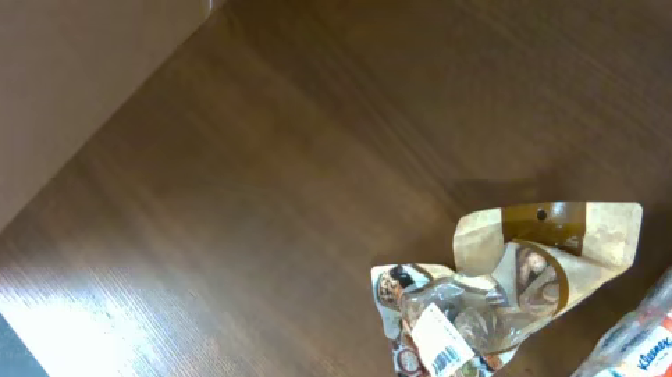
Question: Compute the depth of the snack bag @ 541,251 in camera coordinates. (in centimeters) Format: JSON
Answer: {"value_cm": 34.9}

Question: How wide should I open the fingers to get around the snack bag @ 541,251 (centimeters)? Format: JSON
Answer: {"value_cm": 10.4}

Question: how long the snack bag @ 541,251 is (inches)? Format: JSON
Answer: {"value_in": 8.1}

